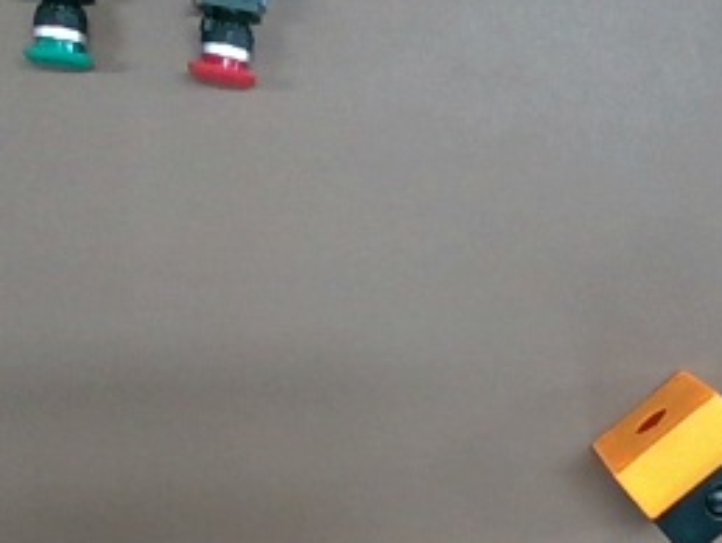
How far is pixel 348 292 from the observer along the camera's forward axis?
651 mm

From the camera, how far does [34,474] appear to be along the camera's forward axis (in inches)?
26.32

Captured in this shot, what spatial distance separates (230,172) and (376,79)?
0.330 feet

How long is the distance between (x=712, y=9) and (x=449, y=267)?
210mm

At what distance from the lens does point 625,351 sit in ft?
2.12

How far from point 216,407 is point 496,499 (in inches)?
7.14

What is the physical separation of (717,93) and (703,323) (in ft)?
0.44

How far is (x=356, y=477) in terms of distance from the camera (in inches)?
26.04

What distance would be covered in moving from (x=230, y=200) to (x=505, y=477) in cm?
23.6

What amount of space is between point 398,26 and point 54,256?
244mm

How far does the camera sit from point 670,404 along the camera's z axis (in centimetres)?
61.5

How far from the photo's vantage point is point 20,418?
2.184ft

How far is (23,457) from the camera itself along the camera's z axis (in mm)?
668

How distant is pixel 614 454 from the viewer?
2.012 feet

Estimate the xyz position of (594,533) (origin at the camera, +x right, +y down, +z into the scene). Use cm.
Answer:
(14.5, 16.3, 65.9)

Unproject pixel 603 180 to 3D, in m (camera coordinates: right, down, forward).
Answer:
(0.142, -0.052, 0.640)

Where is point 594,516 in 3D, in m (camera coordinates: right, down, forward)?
(0.145, 0.152, 0.658)

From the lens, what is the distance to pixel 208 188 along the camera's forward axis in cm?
64.9
